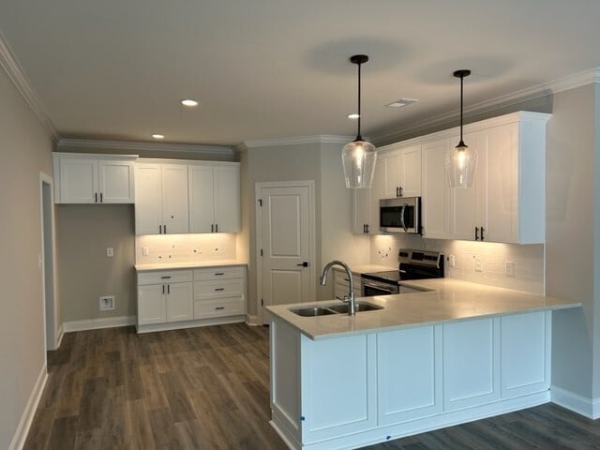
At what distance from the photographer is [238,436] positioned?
316 centimetres

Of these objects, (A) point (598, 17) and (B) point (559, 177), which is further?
(B) point (559, 177)

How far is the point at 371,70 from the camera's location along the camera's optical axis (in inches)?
126

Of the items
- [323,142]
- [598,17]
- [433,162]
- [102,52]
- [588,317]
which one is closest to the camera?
[598,17]

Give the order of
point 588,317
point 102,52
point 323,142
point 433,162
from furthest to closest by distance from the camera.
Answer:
point 323,142 > point 433,162 > point 588,317 > point 102,52

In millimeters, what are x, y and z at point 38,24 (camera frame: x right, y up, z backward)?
(-1426, 1093, -2404)

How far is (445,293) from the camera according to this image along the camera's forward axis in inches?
150

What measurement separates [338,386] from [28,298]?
260 centimetres

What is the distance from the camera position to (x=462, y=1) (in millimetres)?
2176

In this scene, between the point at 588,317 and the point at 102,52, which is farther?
the point at 588,317

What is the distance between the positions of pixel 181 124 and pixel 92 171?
1593 mm

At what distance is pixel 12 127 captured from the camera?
3.18m

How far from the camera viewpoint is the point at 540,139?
3.60m

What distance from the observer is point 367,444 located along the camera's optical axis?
2.99 m

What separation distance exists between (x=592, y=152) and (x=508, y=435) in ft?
7.13

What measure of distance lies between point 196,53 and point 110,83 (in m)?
1.03

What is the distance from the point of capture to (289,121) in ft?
16.0

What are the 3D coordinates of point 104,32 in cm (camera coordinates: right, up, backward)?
(-112, 110, -252)

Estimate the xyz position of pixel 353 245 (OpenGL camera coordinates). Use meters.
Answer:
(0.73, -0.27, -6.00)

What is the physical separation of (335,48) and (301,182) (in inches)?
126

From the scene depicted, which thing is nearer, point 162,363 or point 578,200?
point 578,200

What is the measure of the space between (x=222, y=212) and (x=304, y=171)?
1431mm

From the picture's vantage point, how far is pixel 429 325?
299cm
